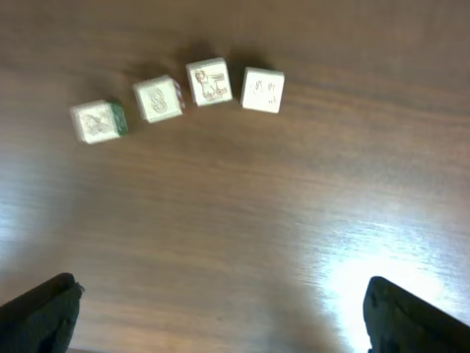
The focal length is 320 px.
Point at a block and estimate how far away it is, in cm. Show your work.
Pixel: (208, 75)
Endpoints: (205, 61), (214, 103)
Span in pixels = sqrt((214 - 205)**2 + (103 - 61)**2) = 43 px
Physical span ~ 3.4 cm
Depth = focal length * physical span / span in pixels = 320 * 3.4 / 43 = 25.3 cm
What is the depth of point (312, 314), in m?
0.335
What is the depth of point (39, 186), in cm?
31.8
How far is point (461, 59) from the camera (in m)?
0.278
